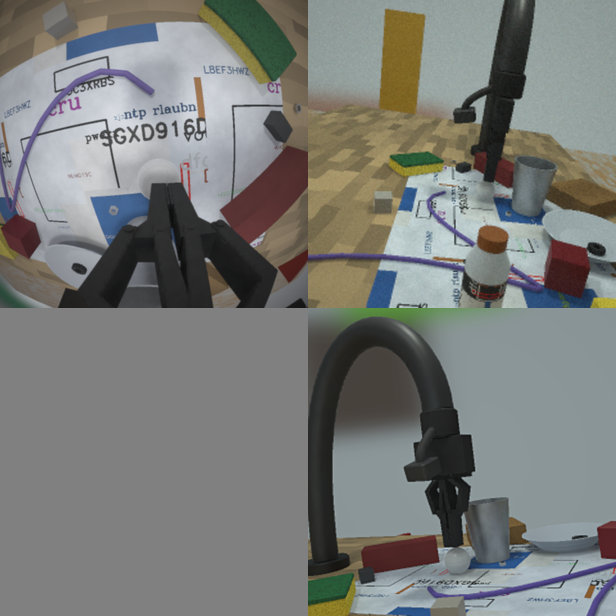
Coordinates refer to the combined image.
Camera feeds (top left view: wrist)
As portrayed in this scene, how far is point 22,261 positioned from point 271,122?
0.547 metres

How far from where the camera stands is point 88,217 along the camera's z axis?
6.90 inches

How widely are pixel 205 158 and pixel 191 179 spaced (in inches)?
1.08

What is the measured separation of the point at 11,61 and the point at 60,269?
0.342 metres

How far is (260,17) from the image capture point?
92 millimetres

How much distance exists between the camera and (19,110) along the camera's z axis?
139 millimetres

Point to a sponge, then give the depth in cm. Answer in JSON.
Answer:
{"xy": [249, 32], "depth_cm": 9.9}

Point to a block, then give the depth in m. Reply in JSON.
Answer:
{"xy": [269, 194], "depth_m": 0.133}

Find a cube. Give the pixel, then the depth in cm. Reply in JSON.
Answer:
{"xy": [60, 21], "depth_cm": 9.3}

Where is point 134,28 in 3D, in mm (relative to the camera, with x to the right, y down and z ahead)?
(-20, -130, 123)

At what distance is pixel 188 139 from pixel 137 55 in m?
0.100

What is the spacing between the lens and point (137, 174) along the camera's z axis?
162 mm

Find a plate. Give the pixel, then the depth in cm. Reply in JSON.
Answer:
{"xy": [66, 259], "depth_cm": 19.4}

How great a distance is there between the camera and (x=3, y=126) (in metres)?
0.141

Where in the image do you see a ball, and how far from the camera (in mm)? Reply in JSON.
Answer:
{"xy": [156, 175], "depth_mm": 124}

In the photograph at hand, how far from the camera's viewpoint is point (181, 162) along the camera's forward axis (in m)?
0.160

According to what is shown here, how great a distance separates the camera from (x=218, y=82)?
0.140 metres

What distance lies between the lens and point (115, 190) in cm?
16.6

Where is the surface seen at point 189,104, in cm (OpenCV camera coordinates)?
(3.5, -4.8, 14.5)

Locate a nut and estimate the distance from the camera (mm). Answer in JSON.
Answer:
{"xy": [113, 212], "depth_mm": 171}
